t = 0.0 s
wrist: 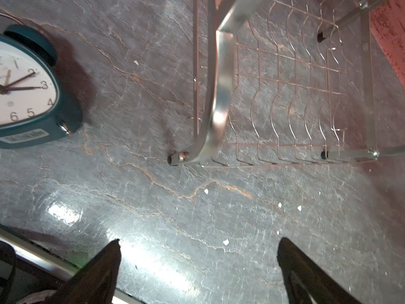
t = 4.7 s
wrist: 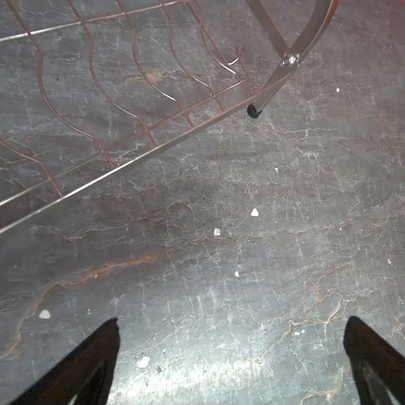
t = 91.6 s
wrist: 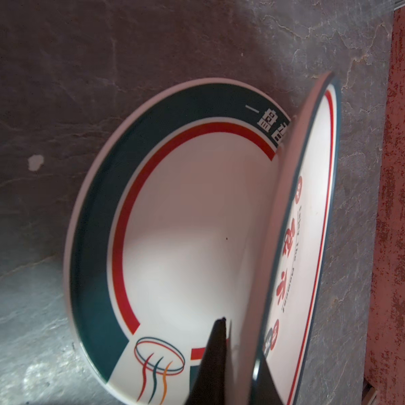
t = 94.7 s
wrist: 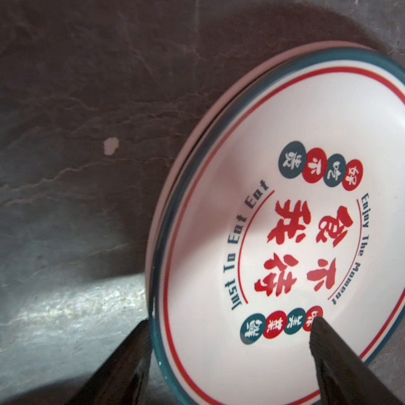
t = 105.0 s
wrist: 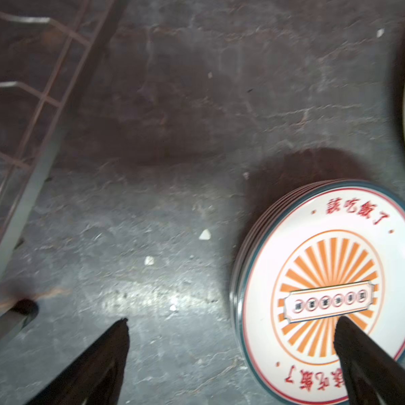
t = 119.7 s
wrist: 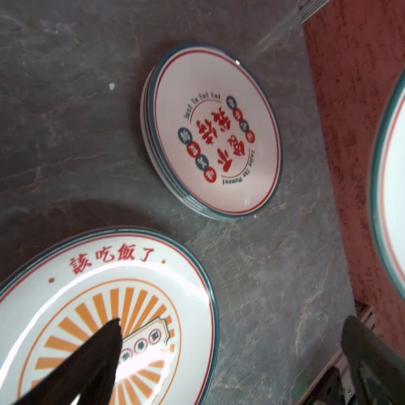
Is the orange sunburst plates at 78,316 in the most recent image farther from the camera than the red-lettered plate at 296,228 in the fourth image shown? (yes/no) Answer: Yes.
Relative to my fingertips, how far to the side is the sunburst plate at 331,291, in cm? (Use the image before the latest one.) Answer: Right: 8.6 centimetres.
